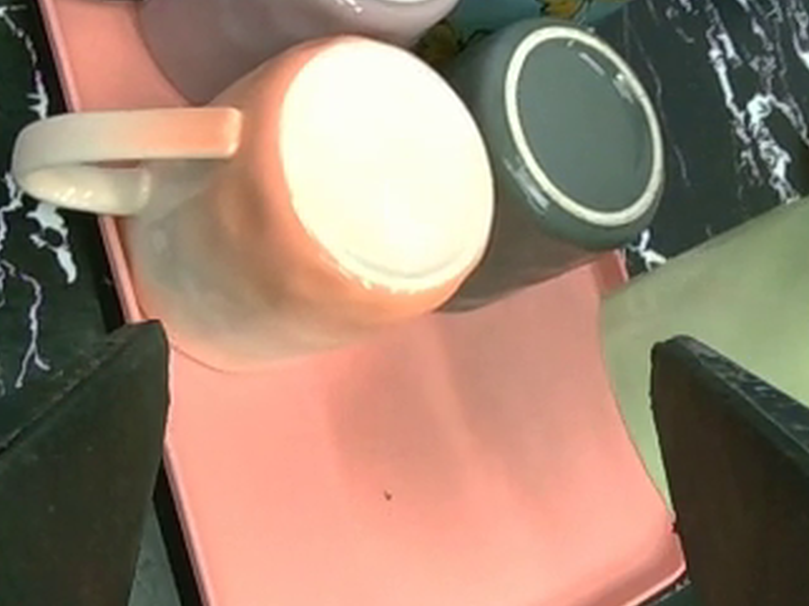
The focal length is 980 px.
Input: In the real world, how wide is the peach mug @ [305, 212]?
[A] 10.9 in [B] 5.8 in [C] 3.0 in [D] 1.6 in
Output: [C]
Input: Longest visible extent of the peach mug @ [305, 212]?
[A] 8.9 in [B] 4.4 in [C] 2.1 in
Output: [B]
Input: Estimate the true distance between the pink tray @ [420, 506] and the peach mug @ [305, 212].
[A] 3.6 in [B] 5.8 in
Output: [B]
